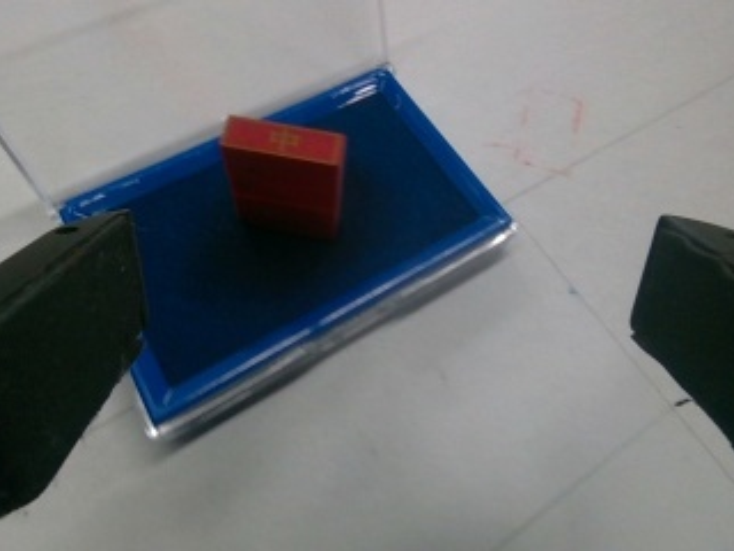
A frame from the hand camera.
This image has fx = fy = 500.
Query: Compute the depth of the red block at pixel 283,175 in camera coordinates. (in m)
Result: 0.147 m, roughly.
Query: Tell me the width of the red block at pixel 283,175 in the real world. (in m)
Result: roughly 0.035 m
